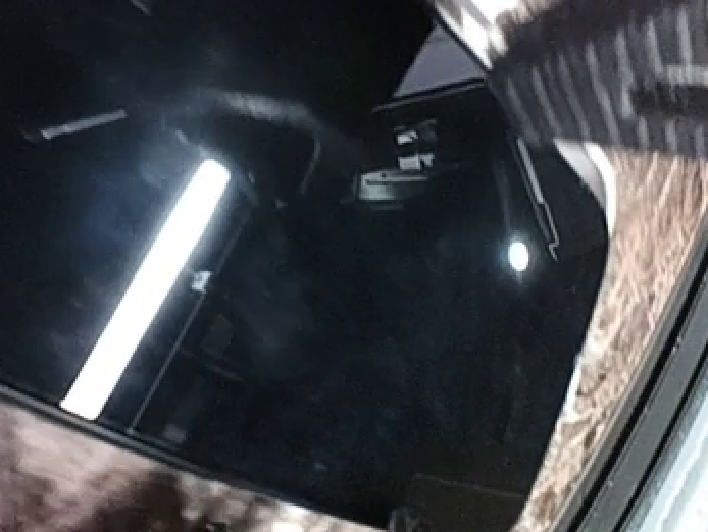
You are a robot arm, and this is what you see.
Guess how far the point at (5, 290) is from the lens.
=> ~77 millimetres
For this image, is the point at (21, 192) less than 40 millimetres away from the camera? (yes/no)
=> No
What's the z-distance of the point at (164, 255) from the camera?
=> ~90 millimetres
Estimate the camera's range to the point at (190, 92).
=> ~88 millimetres
